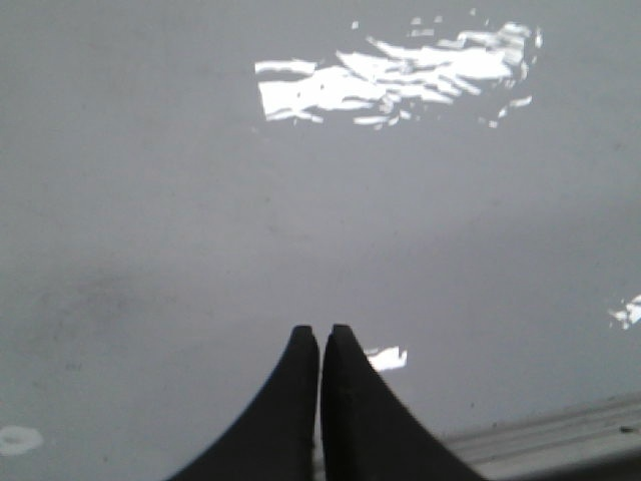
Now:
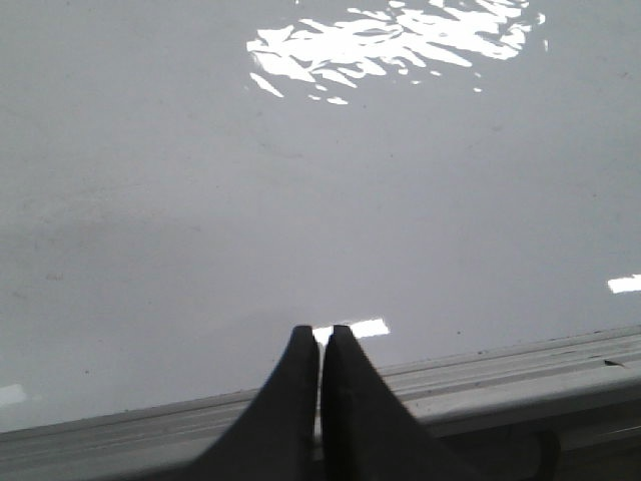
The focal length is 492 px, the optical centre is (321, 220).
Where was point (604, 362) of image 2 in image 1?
[620, 429]
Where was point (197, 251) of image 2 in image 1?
[211, 333]
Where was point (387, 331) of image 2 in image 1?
hidden
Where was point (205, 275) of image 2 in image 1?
[219, 357]
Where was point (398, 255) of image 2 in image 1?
[407, 328]
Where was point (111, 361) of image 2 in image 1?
[129, 449]
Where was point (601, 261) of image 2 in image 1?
[610, 325]
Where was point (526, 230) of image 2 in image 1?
[533, 298]
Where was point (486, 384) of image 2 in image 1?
[502, 459]
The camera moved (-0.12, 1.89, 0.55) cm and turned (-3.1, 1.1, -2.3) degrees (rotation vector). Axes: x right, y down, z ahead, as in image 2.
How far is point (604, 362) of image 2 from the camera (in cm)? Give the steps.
In image 1: (620, 429)
Lens distortion: small
With the camera's turn undone = (620, 429) rotated by (3.1, -1.1, 2.3) degrees = (593, 407)
Disparity in y = 407 - 362 = 45 px
Pixels from centre = 407 - 220 = 187 px
Depth = (focal length · move down - pixels from centre · move ahead) / disparity = (492 · 1.89 - 187 · 0.55) / 45 = (929.88 - 102.85) / 45 = 827.03 / 45 = 18.4 cm
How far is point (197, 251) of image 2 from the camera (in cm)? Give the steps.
In image 1: (211, 333)
Lens distortion: small
With the camera's turn undone = (211, 333) rotated by (3.1, -1.1, 2.3) degrees = (198, 301)
Disparity in y = 301 - 251 = 50 px
Pixels from centre = 301 - 220 = 81 px
Depth = (focal length · move down - pixels from centre · move ahead) / disparity = (492 · 1.89 - 81 · 0.55) / 50 = (929.88 - 44.55) / 50 = 885.33 / 50 = 17.7 cm
